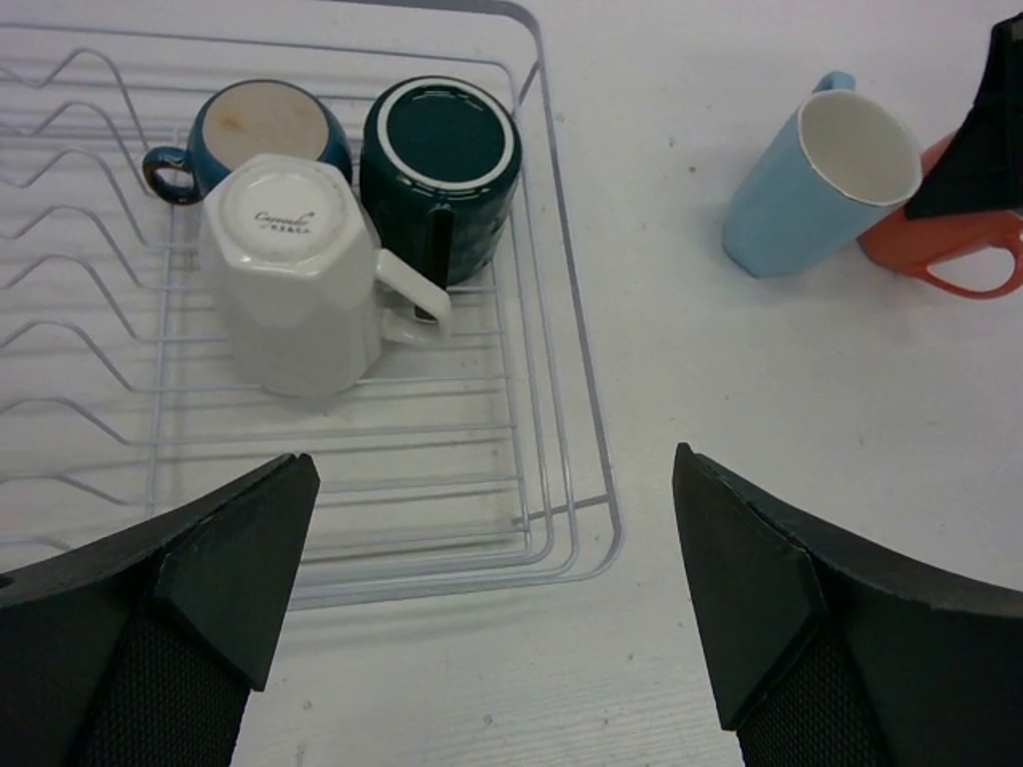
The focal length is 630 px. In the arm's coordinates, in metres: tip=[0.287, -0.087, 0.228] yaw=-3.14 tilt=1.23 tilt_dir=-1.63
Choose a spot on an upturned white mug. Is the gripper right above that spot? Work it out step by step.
Upturned white mug: pixel (288, 280)
Where the gripper would land: (433, 573)
Error right in the image ≈ -0.069 m
Error up in the image ≈ 0.096 m
Image right, in the arm's axes = (cos(yaw), sin(yaw)) = (cos(-3.14), sin(-3.14)) = (-1.000, -0.002)
Image up, in the arm's axes = (-sin(yaw), cos(yaw)) = (0.002, -1.000)
Move = error right × image right + error up × image up = -0.069 × (-1.000, -0.002) + 0.096 × (0.002, -1.000) = (0.069, -0.096) m
Target = tip + move = (0.287, -0.087) + (0.069, -0.096) = (0.356, -0.183) m
Distance to move = √(0.069² + (-0.096)²) = 0.118 m
Lined up (within 0.02 m)? 0.118 ≥ 0.02, so no
